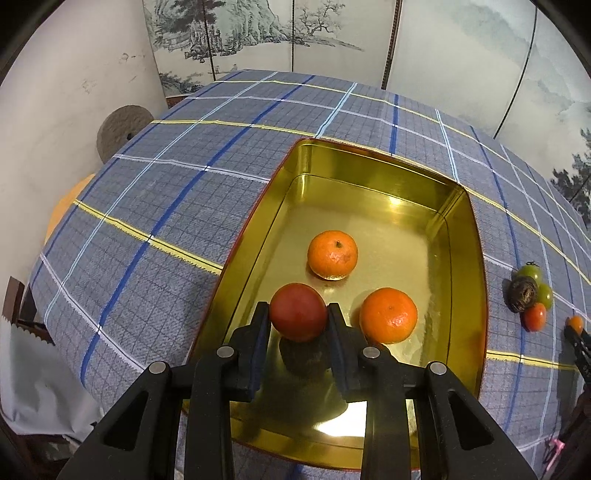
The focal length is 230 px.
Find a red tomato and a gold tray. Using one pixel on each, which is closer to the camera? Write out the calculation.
Red tomato: at (298, 314), depth ≈ 9.9 cm
Gold tray: at (409, 219), depth ≈ 20.9 cm
Comparison: 9.9 < 20.9
Answer: red tomato
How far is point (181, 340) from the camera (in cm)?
15.0
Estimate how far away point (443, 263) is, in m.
0.185
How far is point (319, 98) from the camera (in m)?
0.356
